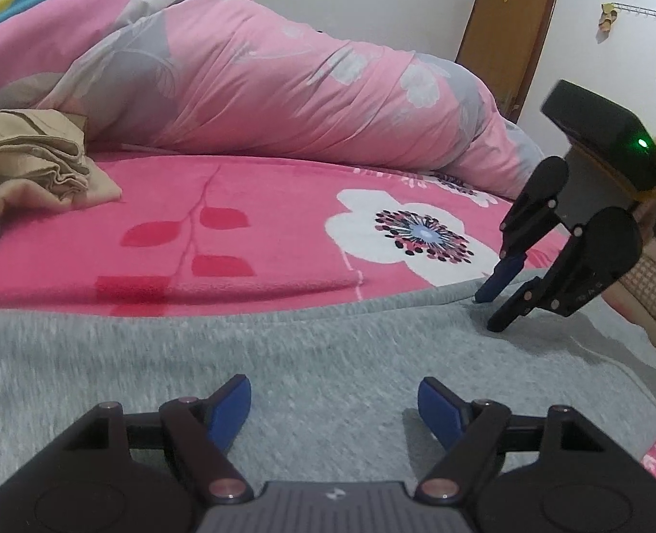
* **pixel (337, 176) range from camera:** 49.5cm
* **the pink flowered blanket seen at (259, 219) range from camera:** 32.9cm
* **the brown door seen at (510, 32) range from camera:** 170.3cm
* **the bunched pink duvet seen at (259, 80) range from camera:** 41.4cm
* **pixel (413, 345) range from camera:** 18.9cm
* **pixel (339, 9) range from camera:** 194.6cm
